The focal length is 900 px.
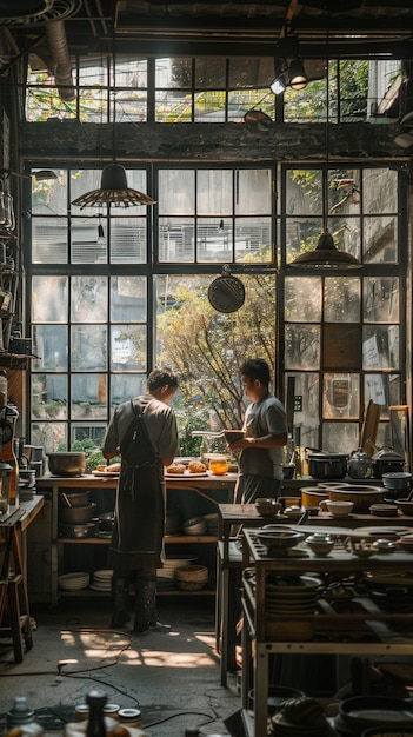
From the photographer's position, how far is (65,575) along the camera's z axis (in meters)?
7.72

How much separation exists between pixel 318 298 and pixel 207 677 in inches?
146

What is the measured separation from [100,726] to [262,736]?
956 mm

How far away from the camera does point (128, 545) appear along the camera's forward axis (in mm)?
6805

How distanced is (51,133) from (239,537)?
4.11 meters

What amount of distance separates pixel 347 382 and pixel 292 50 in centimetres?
294

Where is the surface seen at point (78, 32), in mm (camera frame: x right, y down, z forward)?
(-1011, -2647, 7059)

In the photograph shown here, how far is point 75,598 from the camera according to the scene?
7.82 meters

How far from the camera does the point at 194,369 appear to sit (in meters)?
8.25

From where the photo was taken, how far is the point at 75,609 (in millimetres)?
7539

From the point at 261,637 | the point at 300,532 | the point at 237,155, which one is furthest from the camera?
the point at 237,155

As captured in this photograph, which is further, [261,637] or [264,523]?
[264,523]

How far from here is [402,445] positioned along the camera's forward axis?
8.01m

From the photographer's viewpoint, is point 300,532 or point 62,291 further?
point 62,291

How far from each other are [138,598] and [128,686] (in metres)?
1.40

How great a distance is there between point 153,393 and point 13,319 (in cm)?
165

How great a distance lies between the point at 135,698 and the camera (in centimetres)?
523

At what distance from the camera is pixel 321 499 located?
6.07 m

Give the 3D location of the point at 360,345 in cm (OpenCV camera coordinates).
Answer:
(140, -21, 812)

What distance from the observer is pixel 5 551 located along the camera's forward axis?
5977 mm

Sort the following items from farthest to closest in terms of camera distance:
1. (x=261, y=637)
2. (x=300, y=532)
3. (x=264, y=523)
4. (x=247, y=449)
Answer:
1. (x=247, y=449)
2. (x=264, y=523)
3. (x=300, y=532)
4. (x=261, y=637)

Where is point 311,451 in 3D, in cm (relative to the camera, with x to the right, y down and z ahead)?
(91, 72, 782)
